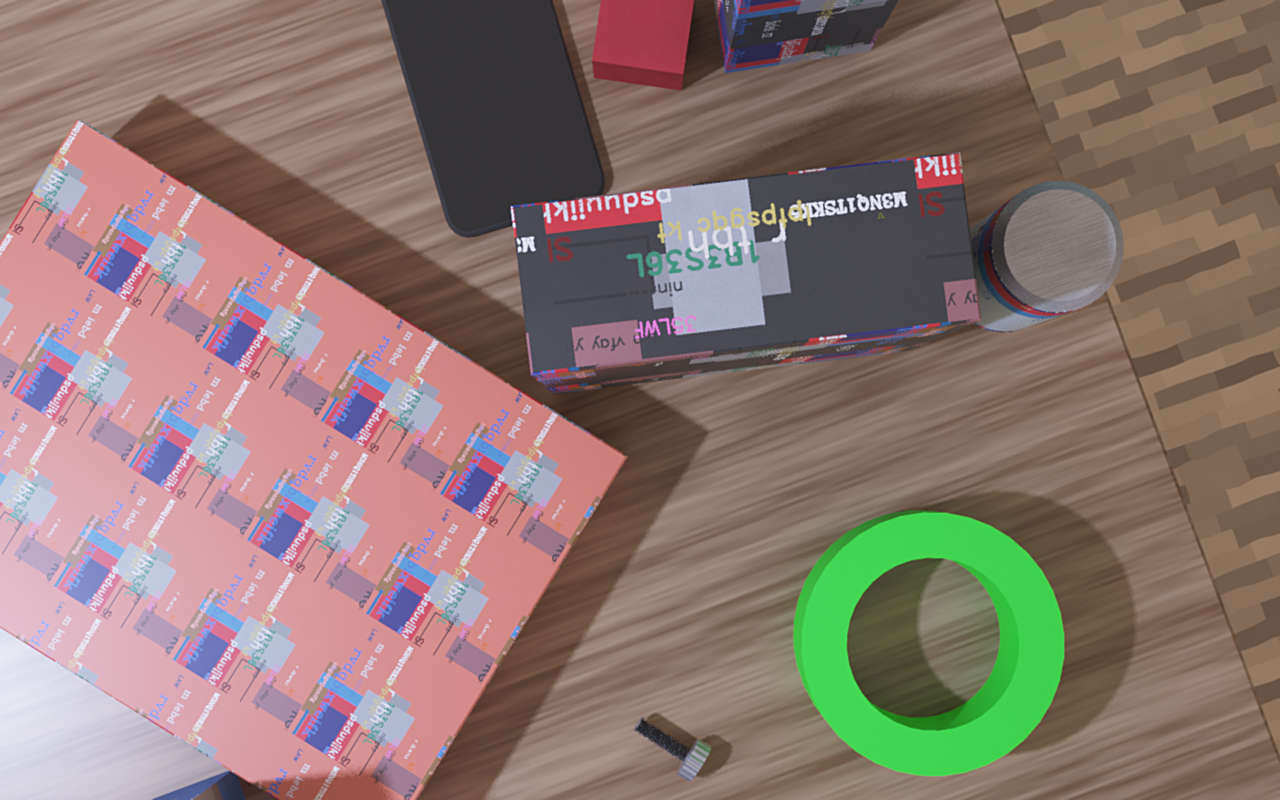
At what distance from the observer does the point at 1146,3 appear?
190.3cm

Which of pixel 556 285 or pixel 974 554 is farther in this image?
pixel 974 554

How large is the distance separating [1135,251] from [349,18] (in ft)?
3.60

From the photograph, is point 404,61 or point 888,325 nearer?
point 888,325

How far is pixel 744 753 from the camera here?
0.96m

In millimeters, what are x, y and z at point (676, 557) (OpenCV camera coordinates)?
(17, 73, 962)

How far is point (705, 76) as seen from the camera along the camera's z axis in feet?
3.18

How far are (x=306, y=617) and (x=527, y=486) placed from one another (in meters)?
0.11

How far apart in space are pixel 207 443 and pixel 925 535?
31.7 centimetres

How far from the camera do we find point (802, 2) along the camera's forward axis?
83.9 cm

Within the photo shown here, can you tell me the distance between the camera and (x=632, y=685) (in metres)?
0.96

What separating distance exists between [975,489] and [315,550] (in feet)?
0.99

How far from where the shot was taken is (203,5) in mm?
970

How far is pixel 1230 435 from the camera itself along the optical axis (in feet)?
6.20

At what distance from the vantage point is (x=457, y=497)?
907 millimetres

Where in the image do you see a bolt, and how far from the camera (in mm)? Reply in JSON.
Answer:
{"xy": [676, 748], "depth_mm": 946}

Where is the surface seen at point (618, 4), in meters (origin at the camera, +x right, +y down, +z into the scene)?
(-0.010, -0.177, 0.929)

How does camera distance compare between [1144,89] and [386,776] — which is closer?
[386,776]
